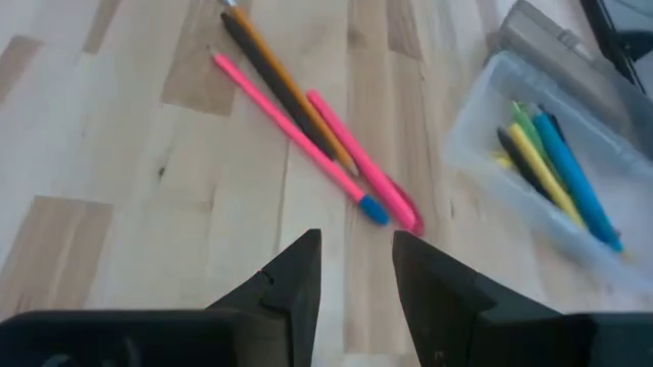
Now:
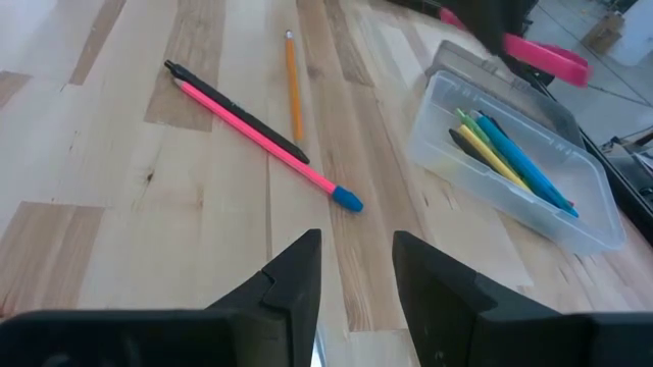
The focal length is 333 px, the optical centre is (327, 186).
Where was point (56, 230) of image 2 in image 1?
[67, 228]
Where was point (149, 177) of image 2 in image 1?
[161, 172]
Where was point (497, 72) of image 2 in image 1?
[577, 47]
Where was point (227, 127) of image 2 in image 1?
[247, 112]
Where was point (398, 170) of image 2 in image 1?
[429, 172]
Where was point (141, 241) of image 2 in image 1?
[148, 244]
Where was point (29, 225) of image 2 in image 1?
[41, 221]
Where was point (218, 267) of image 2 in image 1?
[222, 277]
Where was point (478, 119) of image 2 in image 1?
[534, 117]
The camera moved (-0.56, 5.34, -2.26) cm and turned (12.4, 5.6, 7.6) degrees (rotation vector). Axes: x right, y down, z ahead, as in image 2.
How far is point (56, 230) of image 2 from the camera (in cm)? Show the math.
Match in image 1: (67, 228)
Lens distortion: small
With the camera's turn undone = (67, 228) rotated by (-12.4, -5.6, -7.6) degrees = (4, 355)
Shift in y = 355 - 230 = 125 px
Pixels from centre = 355 - 186 = 169 px
Depth = (focal length * move down - pixels from centre * move ahead) / shift = (333 * 5.34 - 169 * (-2.26)) / 125 = (1778.22 - (-381.94)) / 125 = 2160.16 / 125 = 17.3 cm
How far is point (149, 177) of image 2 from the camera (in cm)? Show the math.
Match in image 1: (161, 172)
Lens distortion: small
With the camera's turn undone = (161, 172) rotated by (-12.4, -5.6, -7.6) degrees = (118, 272)
Shift in y = 272 - 177 = 95 px
Pixels from centre = 272 - 186 = 86 px
Depth = (focal length * move down - pixels from centre * move ahead) / shift = (333 * 5.34 - 86 * (-2.26)) / 95 = (1778.22 - (-194.36)) / 95 = 1972.58 / 95 = 20.8 cm
